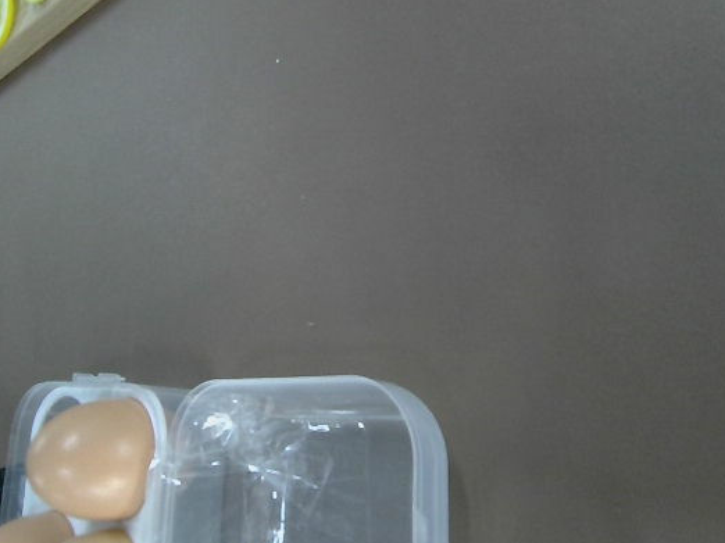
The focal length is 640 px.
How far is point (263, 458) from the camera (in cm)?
23.2
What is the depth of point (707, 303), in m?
0.163
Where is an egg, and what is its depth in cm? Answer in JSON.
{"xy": [89, 458], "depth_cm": 21.7}
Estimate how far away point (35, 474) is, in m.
0.220
